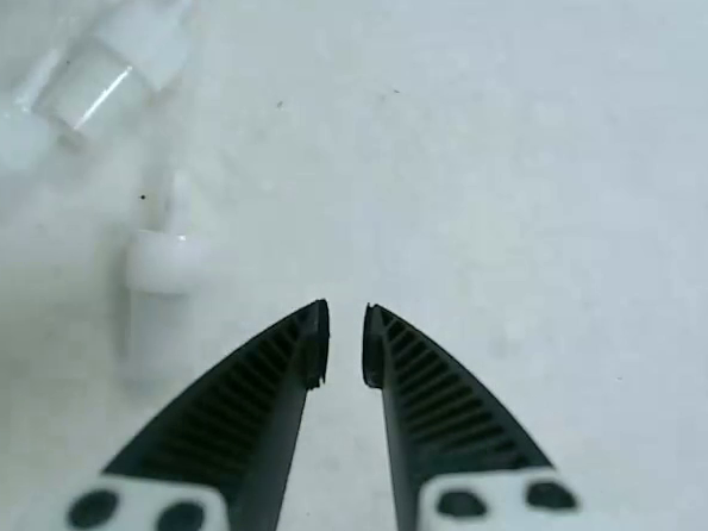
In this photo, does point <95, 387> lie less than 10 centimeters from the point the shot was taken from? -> No
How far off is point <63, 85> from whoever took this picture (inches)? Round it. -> It's about 6 inches away.
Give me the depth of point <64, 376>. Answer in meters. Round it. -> 0.16 meters, roughly.
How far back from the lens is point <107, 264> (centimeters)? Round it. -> 17 centimeters, roughly.
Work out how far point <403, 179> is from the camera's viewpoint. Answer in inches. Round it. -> Close to 8 inches.
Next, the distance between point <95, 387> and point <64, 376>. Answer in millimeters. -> That's roughly 9 millimeters.
